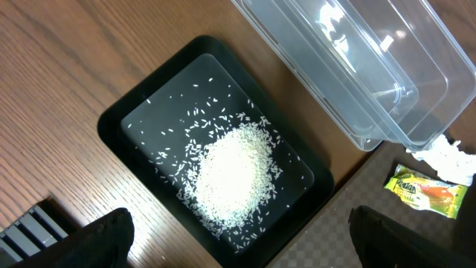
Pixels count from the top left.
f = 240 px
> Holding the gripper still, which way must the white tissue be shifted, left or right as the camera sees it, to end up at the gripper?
left
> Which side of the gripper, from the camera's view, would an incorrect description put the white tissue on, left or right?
left
